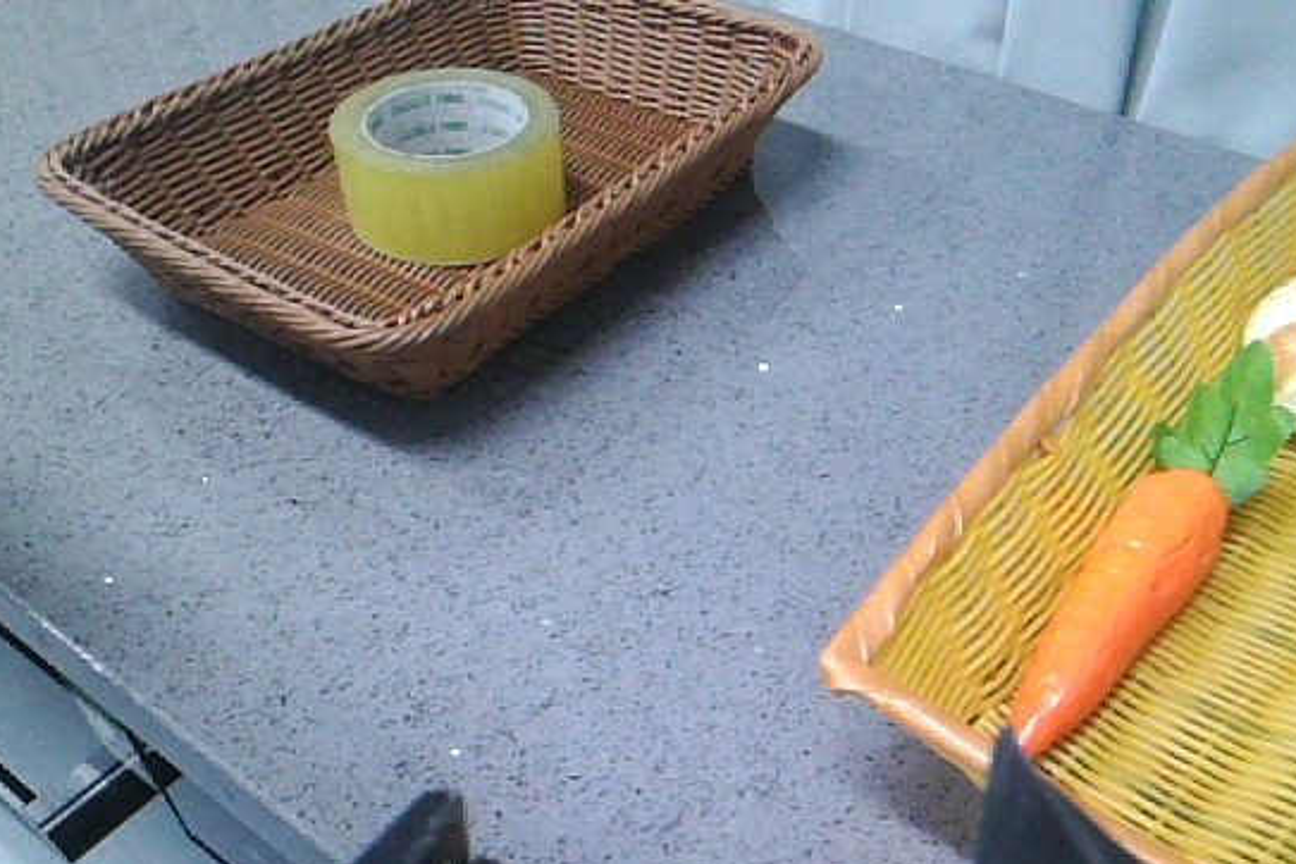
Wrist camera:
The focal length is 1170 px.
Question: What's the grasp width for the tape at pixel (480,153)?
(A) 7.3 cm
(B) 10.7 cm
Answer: (B)

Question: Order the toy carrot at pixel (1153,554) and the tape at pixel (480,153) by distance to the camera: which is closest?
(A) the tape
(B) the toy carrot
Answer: (B)

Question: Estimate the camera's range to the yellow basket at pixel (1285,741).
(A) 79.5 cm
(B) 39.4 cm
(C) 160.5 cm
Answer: (B)

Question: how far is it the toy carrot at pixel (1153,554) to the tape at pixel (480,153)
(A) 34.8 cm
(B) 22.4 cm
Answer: (A)

